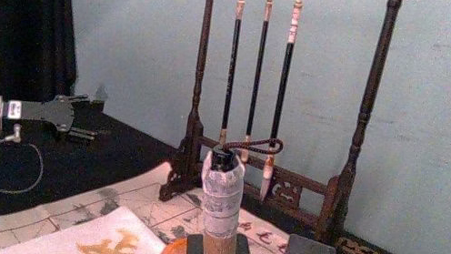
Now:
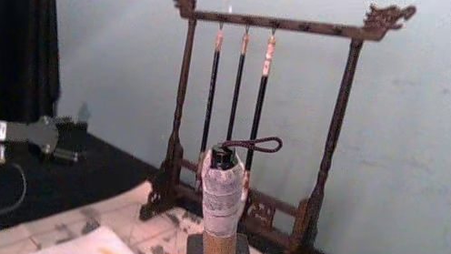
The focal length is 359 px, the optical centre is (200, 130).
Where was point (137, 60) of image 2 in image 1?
[154, 35]
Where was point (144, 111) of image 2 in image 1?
[162, 88]
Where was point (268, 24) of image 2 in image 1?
out of view
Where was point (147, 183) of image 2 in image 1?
[166, 163]
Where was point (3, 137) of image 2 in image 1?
[17, 117]
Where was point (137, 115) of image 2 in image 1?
[155, 92]
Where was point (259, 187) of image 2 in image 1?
[284, 164]
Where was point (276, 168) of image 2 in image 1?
[302, 145]
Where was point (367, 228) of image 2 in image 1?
[403, 207]
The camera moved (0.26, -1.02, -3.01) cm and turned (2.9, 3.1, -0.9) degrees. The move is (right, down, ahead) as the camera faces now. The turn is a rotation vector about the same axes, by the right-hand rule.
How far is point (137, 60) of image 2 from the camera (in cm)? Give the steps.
Same point in image 1: (154, 35)
Lens distortion: small
Without the rotation = (154, 35) rotated by (-2.9, -3.1, 0.9) degrees = (136, 53)
Disparity in y = 53 - 60 = -7 px, too small to triangulate
Depth by eye ~ 84.4 cm
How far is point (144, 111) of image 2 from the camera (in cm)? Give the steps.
Same point in image 1: (162, 88)
Lens distortion: small
Without the rotation = (162, 88) rotated by (-2.9, -3.1, 0.9) degrees = (143, 105)
Disparity in y = 105 - 111 = -6 px, too small to triangulate
Depth by eye ~ 85.0 cm
